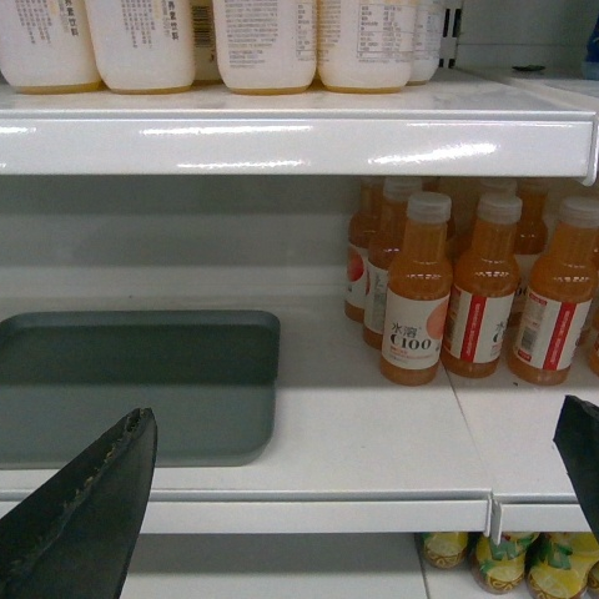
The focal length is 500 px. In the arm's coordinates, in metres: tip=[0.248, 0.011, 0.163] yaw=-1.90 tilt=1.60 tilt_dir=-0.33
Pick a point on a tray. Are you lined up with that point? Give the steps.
Tray: at (176, 389)
Spot straight below the gripper: below the picture
Offset right in the picture: about -0.146 m
Offset up in the picture: about 0.327 m
Picture right, in the arm's axes = (cos(yaw), sin(yaw)) = (cos(-1.90), sin(-1.90)) = (-0.323, -0.946)
Picture up, in the arm's axes = (-sin(yaw), cos(yaw)) = (0.946, -0.323)
Move = offset right * picture right + offset up * picture up = -0.146 * (-0.323, -0.946) + 0.327 * (0.946, -0.323) = (0.356, 0.032) m
Goal = tip + move = (0.248, 0.011) + (0.356, 0.032) = (0.604, 0.043) m
Distance to move = sqrt(0.356^2 + 0.032^2) = 0.357 m
Lined up (within 0.02 m)? 0.357 >= 0.02, so no
